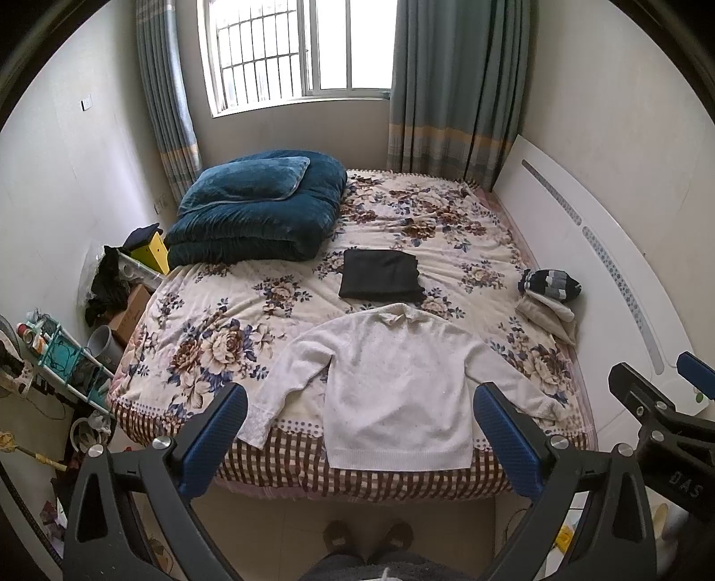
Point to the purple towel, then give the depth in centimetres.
not in view

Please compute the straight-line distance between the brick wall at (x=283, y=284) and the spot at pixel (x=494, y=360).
not in this picture

